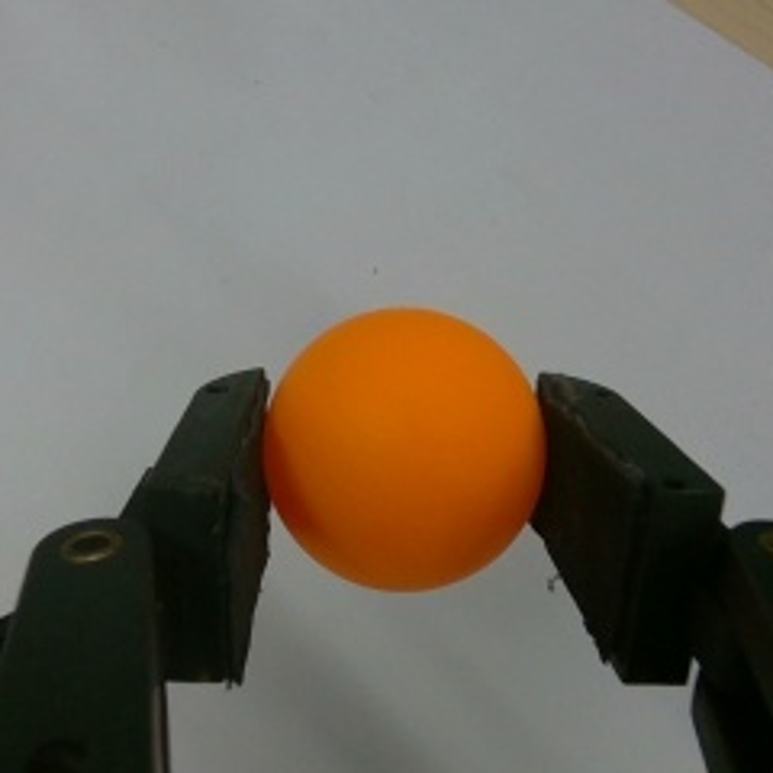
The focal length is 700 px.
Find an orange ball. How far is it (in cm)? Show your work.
Location: (404, 426)
Edges: (265, 449), (542, 449)
Apparent size = 542 − 265 = 277 px
True size ≈ 3.6 cm
Depth = focal length × true size / apparent size = 700 × 3.6 / 277 = 9.1 cm
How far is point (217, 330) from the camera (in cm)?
20.2
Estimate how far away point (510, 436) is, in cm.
8.8
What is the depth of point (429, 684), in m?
0.17
